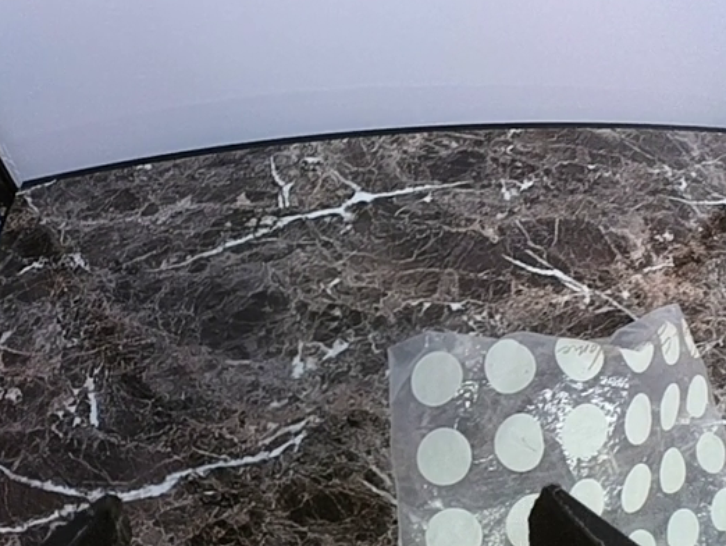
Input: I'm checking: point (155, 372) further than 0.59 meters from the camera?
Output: no
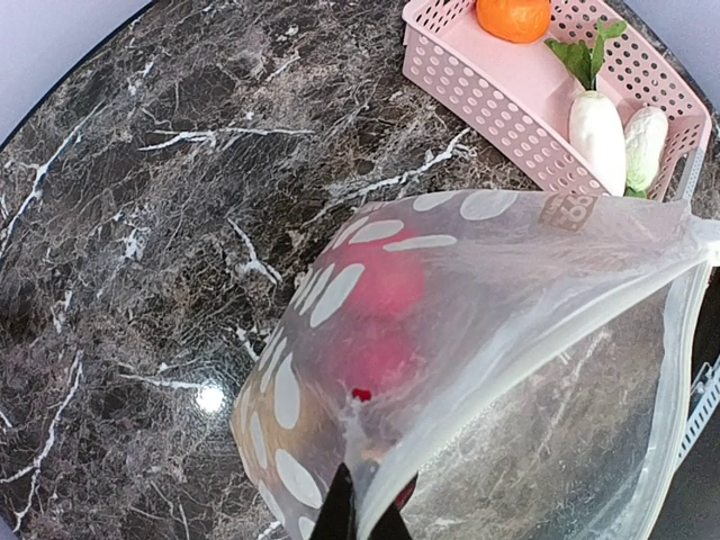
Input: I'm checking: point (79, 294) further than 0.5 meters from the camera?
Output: no
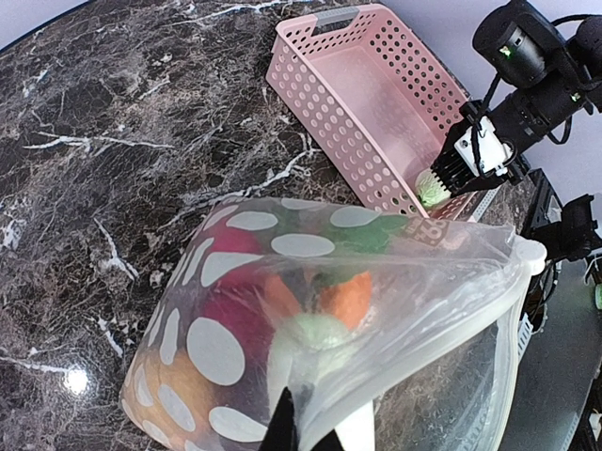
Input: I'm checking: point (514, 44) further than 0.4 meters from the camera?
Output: no
